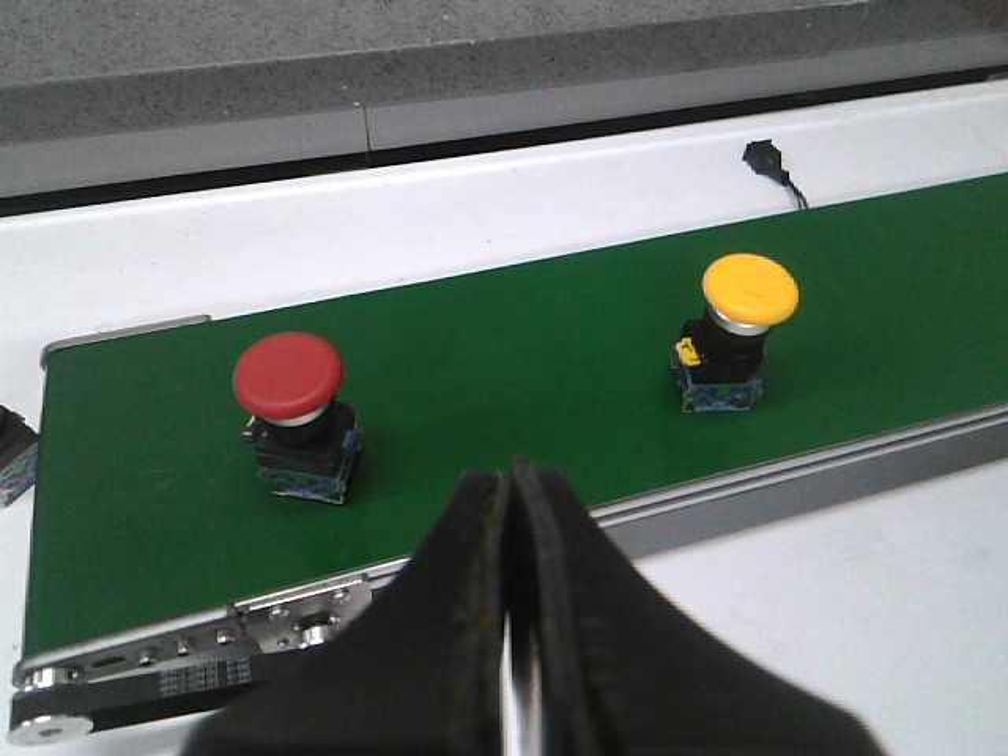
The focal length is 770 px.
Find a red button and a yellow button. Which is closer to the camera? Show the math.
Red button: at (289, 374), depth ≈ 28.4 cm
Yellow button: at (747, 287), depth ≈ 32.4 cm
Compare the depths: 28.4 < 32.4
Closer: red button
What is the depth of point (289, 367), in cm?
28.6
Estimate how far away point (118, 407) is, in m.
0.358
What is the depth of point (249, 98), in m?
0.504
